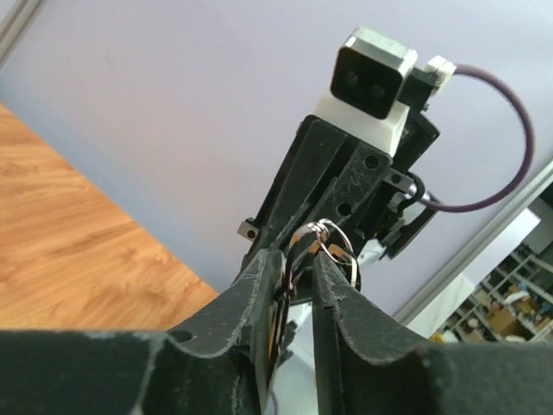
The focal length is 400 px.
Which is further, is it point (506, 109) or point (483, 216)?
point (483, 216)

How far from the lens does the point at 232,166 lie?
2.812 feet

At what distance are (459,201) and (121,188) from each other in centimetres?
71.5

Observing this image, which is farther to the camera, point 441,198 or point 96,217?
point 441,198

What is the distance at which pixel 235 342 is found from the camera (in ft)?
0.225

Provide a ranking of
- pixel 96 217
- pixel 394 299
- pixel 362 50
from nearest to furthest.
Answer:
1. pixel 362 50
2. pixel 96 217
3. pixel 394 299

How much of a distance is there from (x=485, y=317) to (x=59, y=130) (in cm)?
495.7

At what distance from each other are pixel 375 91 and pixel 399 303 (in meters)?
0.712

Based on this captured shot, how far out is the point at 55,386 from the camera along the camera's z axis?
3.3 cm

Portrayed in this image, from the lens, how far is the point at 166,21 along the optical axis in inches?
32.72

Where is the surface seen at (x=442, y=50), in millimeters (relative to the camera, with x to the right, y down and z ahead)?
(321, -302, 759)

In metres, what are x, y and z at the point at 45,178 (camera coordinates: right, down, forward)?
(-0.410, -0.052, 0.730)

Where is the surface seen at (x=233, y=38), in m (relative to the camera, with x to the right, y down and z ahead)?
(-0.086, -0.341, 0.818)

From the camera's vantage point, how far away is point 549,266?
14.673 ft

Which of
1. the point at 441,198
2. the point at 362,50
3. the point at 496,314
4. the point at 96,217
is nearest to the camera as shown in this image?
the point at 362,50

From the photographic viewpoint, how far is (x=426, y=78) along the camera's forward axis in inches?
8.99

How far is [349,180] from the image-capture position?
0.748ft

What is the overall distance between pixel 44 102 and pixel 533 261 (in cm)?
536.7

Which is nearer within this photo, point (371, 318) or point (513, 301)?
point (371, 318)

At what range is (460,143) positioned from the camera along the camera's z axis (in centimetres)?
77.4

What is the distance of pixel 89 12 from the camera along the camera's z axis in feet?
2.783

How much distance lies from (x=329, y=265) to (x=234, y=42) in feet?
2.585

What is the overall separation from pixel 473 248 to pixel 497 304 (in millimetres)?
4497
